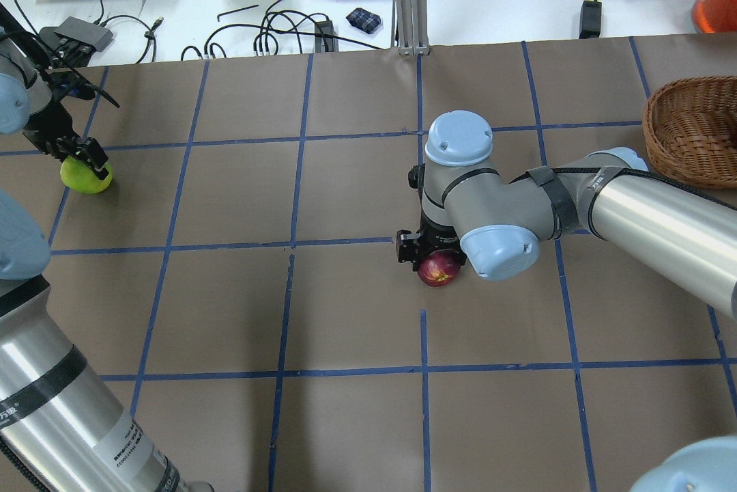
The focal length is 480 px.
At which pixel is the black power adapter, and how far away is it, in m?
(590, 13), 1.171 m
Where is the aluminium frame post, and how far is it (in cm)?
(409, 27), 99.9 cm
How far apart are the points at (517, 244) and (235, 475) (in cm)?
57.6
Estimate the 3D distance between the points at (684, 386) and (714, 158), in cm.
43.6
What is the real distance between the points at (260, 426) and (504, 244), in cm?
52.1
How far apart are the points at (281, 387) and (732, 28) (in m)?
1.207
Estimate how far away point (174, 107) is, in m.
1.046
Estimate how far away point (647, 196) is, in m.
0.438
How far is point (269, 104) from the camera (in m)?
1.039
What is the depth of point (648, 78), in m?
1.005
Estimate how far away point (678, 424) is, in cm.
73.4
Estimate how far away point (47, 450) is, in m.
0.416
